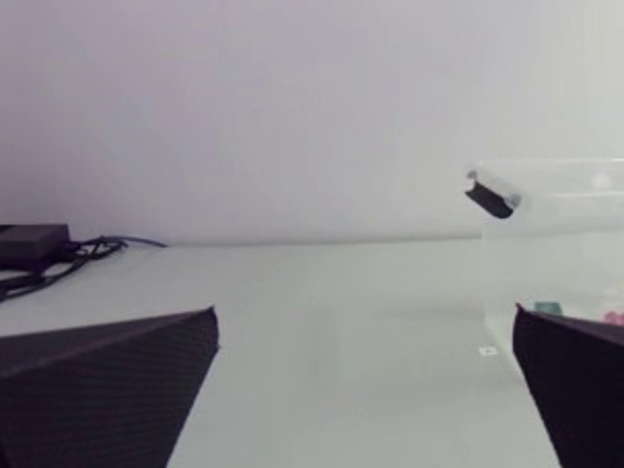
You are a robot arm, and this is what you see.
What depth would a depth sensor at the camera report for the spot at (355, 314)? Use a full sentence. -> Along the camera's viewing axis, the spot at (355, 314) is 54.3cm out.
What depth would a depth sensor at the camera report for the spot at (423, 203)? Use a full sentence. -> Along the camera's viewing axis, the spot at (423, 203) is 78.1cm out.
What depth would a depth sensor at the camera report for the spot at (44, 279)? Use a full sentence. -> Along the camera's viewing axis, the spot at (44, 279) is 65.8cm out.
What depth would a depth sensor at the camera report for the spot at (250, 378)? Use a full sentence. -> Along the camera's viewing axis, the spot at (250, 378) is 42.6cm out.
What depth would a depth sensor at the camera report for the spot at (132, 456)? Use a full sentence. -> Along the camera's viewing axis, the spot at (132, 456) is 7.3cm out.
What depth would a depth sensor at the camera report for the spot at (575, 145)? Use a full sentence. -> Along the camera's viewing axis, the spot at (575, 145) is 72.9cm out.
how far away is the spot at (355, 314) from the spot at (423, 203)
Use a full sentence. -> The spot at (423, 203) and the spot at (355, 314) are 31.3cm apart.
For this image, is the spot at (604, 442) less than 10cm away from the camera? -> Yes.
